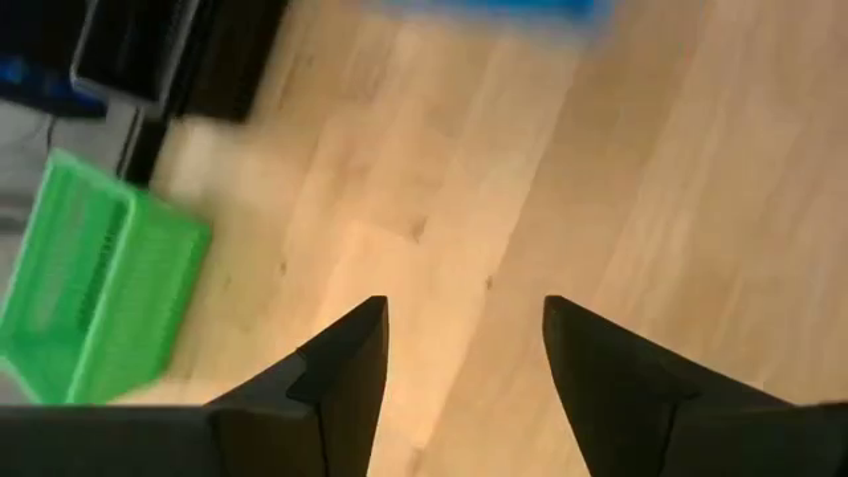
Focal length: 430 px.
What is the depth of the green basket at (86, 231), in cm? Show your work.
Real size ≈ 12.2 cm
Edges: (16, 265), (180, 320)
Size in the image = √((180 - 16)² + (320 - 265)²) = 173 px
Depth = focal length × real size / size in the image = 430 × 12.2 / 173 = 30.3 cm
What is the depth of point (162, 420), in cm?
3.6
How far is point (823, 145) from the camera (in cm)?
16.7
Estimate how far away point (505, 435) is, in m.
0.207
